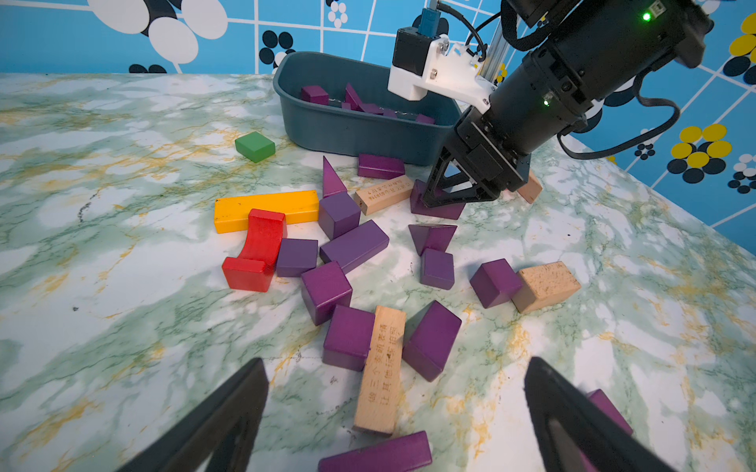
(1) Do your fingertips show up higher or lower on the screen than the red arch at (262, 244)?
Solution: Lower.
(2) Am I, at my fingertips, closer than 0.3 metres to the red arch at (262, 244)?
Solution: Yes.
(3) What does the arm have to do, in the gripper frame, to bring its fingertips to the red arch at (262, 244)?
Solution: 0.108 metres to the left; 0.029 metres down; 0.129 metres forward.
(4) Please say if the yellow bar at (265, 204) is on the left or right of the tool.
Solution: Left.
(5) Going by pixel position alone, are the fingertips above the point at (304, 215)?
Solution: No.
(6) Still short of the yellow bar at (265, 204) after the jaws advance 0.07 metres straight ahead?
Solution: Yes.
